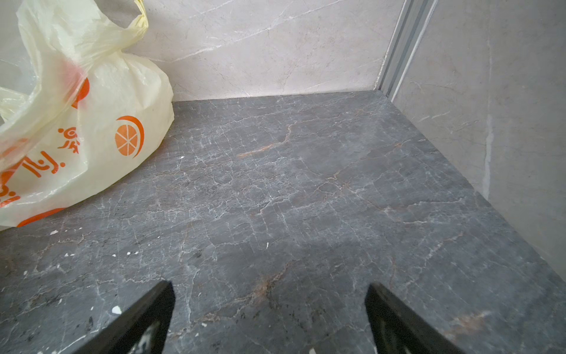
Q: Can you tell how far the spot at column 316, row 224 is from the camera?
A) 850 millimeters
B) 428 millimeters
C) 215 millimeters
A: C
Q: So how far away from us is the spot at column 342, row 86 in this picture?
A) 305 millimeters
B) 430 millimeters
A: B
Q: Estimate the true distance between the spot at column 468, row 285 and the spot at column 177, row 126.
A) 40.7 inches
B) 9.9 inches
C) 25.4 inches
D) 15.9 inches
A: D
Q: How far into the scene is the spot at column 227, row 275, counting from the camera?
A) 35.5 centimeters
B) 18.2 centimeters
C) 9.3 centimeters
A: B
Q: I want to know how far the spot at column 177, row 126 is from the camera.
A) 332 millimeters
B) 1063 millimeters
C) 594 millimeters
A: A
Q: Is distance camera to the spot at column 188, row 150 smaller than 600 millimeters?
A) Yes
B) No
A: A
